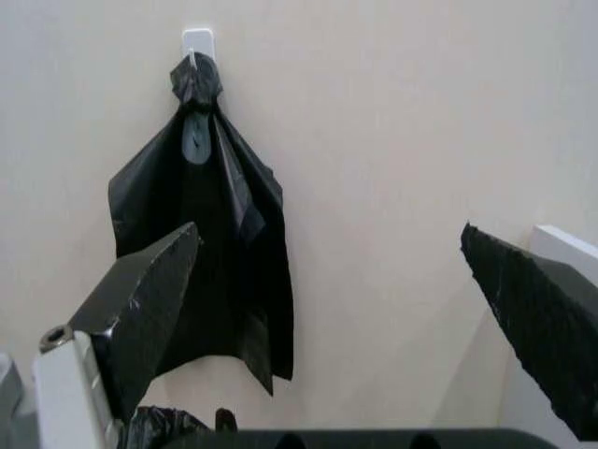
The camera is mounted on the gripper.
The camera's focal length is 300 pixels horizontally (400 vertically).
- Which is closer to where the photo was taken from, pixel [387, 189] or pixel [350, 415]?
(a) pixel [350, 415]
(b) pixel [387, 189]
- (b)
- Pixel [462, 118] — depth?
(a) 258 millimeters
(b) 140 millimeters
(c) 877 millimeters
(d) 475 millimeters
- (d)
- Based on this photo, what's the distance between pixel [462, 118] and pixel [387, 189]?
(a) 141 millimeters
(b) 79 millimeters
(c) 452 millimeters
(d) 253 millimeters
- (a)
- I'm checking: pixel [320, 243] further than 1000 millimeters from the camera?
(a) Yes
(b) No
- (b)
